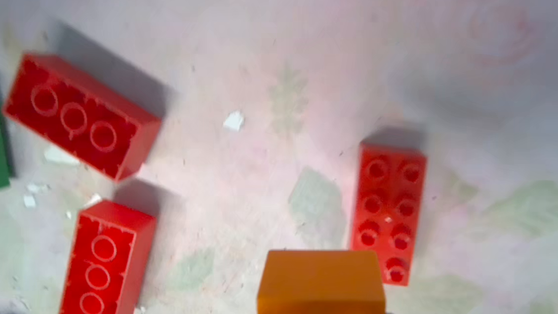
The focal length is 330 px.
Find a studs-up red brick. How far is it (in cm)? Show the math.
Location: (392, 173)
Edge pixels: (355, 210), (418, 219)
Span in the image = √((418 - 355)² + (219 - 210)²) = 64 px
Physical span ≈ 3.0 cm
Distance = focal length × physical span / span in the image = 330 × 3.0 / 64 = 15.5 cm
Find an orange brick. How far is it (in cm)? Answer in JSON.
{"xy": [320, 302], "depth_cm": 7.8}
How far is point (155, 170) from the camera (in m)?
0.184
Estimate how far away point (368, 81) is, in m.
0.170
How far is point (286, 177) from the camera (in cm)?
18.1
